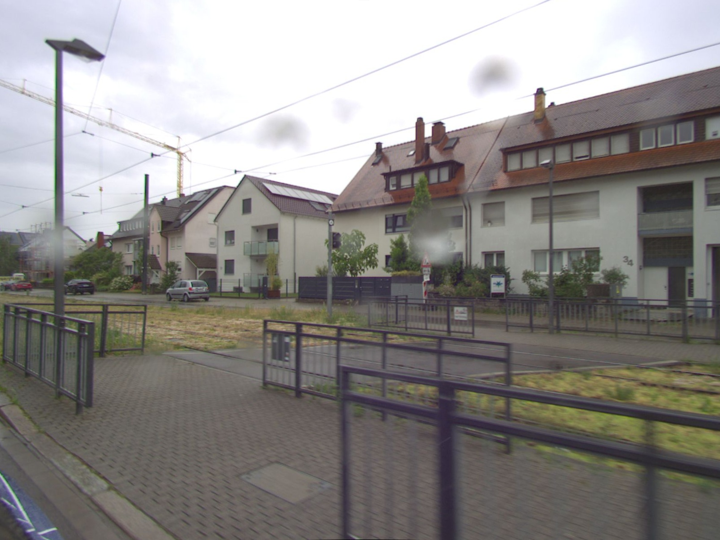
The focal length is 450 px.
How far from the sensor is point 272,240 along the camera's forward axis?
138 ft

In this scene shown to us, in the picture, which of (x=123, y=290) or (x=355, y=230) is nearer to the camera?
(x=355, y=230)

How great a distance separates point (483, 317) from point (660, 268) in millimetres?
15071

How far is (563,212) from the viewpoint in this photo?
76.1ft

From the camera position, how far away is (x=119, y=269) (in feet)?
169

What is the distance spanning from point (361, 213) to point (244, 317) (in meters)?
16.7

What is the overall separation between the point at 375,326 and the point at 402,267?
36.8 feet

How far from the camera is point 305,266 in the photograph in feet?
136

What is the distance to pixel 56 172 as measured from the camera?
6096 millimetres

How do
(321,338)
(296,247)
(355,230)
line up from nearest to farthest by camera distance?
(321,338) < (355,230) < (296,247)

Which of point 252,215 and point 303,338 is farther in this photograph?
point 252,215

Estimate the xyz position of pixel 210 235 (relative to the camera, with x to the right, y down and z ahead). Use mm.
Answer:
(-17124, -3902, 51649)

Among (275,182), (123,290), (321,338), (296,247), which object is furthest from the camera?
(123,290)

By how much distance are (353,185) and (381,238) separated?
6.21m

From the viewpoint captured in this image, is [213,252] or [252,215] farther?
[213,252]

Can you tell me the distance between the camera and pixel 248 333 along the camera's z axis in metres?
12.6

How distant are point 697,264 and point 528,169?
9078 mm

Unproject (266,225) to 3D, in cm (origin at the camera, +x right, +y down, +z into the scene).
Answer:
(-847, -392, 4059)

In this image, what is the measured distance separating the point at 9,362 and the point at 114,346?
2328mm

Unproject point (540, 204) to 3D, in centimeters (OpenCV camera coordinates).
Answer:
(969, -342, 2396)

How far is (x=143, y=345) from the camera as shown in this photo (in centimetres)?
1003

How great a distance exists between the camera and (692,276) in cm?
2055

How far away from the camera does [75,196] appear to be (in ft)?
128
